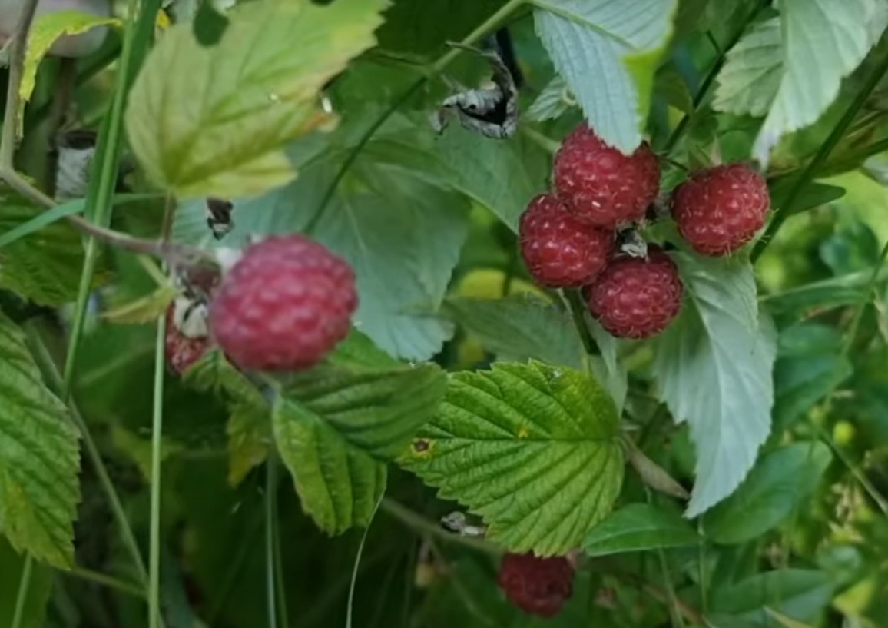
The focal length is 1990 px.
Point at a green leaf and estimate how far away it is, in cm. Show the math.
Location: (370, 227)
Endpoints: (298, 180), (448, 284)
Apparent size = √((448 - 298)² + (284 - 180)²) = 183 px
Actual size ≈ 3.1 cm
Distance = focal length × actual size / apparent size = 1990 × 3.1 / 183 = 33.7 cm
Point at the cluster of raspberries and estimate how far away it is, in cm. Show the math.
Location: (620, 204)
Endpoints: (520, 247), (767, 207)
Apparent size = √((767 - 520)² + (247 - 207)²) = 250 px
Actual size ≈ 3.7 cm
Distance = focal length × actual size / apparent size = 1990 × 3.7 / 250 = 29.5 cm
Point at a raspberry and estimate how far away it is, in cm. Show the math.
Location: (284, 304)
Endpoints: (218, 343), (348, 266)
Apparent size = √((348 - 218)² + (343 - 266)²) = 151 px
Actual size ≈ 1.7 cm
Distance = focal length × actual size / apparent size = 1990 × 1.7 / 151 = 22.4 cm
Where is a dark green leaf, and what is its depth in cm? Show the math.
Location: (525, 454)
Endpoints: (431, 420), (619, 487)
Apparent size = √((619 - 431)² + (487 - 420)²) = 200 px
Actual size ≈ 3.2 cm
Distance = focal length × actual size / apparent size = 1990 × 3.2 / 200 = 31.8 cm
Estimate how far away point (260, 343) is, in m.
0.227
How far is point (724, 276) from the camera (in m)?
0.308
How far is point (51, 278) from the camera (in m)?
0.307
